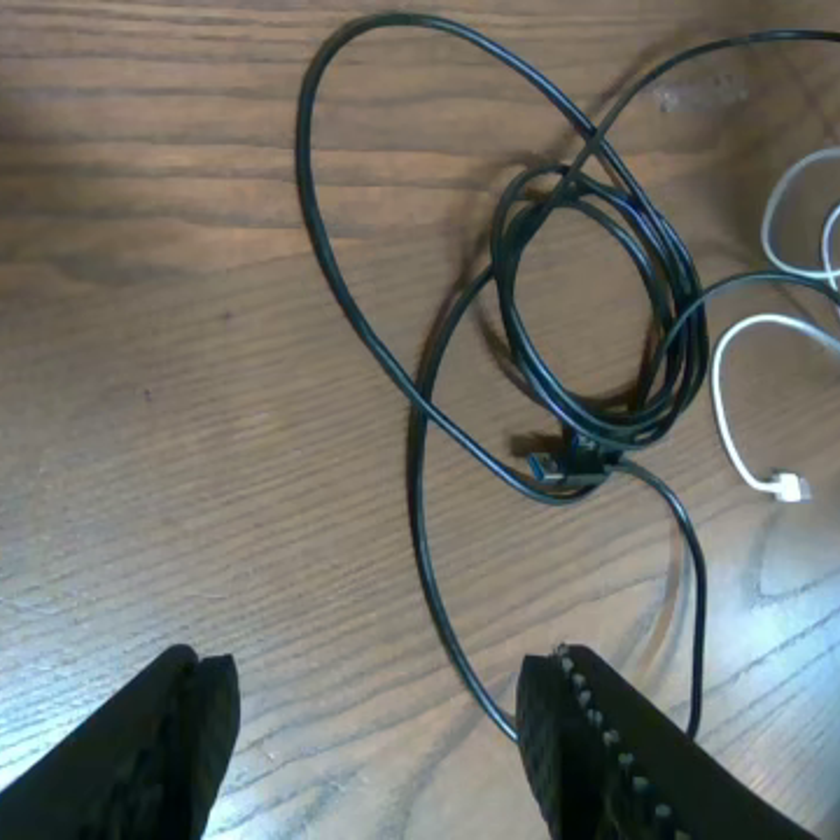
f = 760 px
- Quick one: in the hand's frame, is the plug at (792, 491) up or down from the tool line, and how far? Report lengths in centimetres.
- Down: 14.5cm
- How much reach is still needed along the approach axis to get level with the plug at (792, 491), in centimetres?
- 28.6cm
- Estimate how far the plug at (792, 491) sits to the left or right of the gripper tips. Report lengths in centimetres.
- Right: 22.6cm
